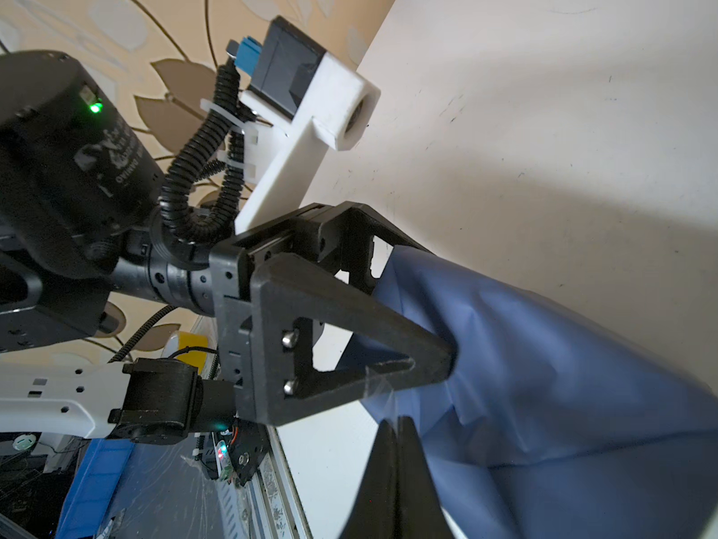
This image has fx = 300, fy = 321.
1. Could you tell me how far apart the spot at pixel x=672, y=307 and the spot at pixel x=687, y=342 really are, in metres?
0.020
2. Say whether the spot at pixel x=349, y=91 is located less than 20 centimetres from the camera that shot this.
Yes
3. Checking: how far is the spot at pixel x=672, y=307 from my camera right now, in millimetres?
162
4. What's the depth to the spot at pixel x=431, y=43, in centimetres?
43.2
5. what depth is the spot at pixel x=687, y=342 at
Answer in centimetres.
15.3
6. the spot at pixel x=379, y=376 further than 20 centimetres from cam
No
